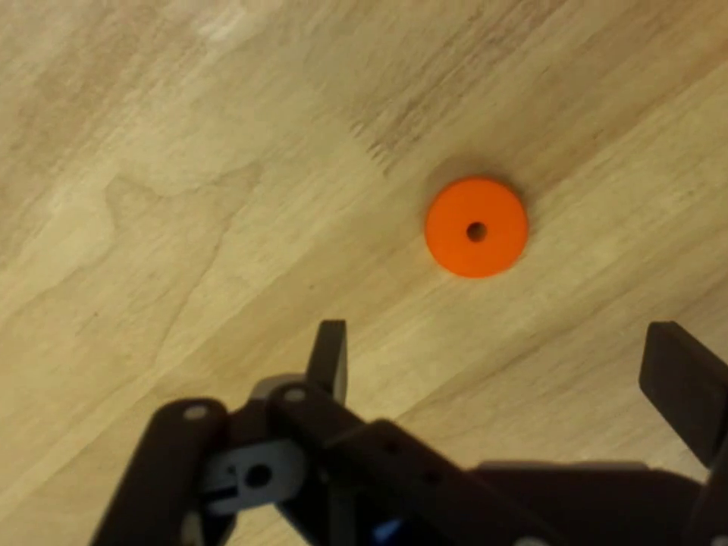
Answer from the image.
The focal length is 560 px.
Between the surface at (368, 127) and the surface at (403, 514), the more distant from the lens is the surface at (368, 127).
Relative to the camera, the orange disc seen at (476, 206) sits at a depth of 19.3 centimeters.
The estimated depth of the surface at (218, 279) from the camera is 22.7 centimeters.
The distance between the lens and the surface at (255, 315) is 22.9 centimeters.
